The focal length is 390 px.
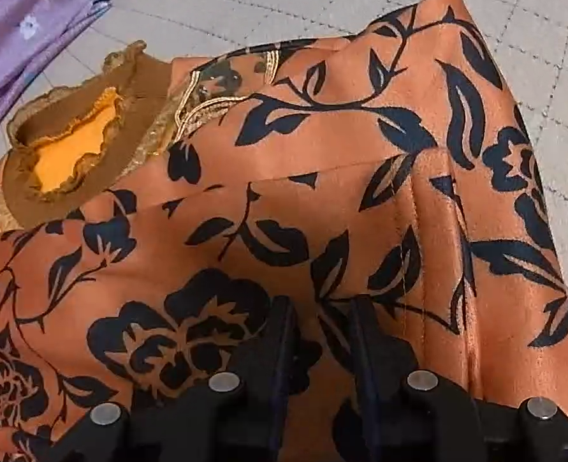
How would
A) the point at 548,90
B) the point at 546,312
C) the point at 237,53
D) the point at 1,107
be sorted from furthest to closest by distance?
the point at 1,107 → the point at 237,53 → the point at 548,90 → the point at 546,312

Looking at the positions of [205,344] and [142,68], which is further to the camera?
[142,68]

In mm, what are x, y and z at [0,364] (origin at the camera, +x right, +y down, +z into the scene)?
(-145, 70, 153)

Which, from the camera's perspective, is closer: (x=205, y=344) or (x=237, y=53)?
(x=205, y=344)

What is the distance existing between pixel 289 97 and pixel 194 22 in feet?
0.504

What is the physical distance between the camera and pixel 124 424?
70 mm

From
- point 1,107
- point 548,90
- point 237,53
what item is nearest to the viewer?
point 548,90

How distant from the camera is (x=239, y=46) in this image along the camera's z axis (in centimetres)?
22.1

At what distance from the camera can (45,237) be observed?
16.0 centimetres

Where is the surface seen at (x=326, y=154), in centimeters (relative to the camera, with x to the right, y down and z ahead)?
(1.5, -2.8, 14.0)

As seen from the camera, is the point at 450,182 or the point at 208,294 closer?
the point at 450,182

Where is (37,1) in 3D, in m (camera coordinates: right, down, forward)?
(-0.269, -0.233, 0.304)

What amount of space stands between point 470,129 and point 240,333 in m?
0.103

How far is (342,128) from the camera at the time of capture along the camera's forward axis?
140 millimetres

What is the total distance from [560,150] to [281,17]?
179 mm

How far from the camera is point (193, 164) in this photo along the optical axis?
0.163m

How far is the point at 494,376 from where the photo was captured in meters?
0.091

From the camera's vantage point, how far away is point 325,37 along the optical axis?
0.199 m

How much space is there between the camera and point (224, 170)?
0.155 meters

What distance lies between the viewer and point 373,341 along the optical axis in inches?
3.72

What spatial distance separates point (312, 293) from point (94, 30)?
356mm

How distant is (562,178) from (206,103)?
0.542ft

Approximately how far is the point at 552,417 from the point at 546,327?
36 mm
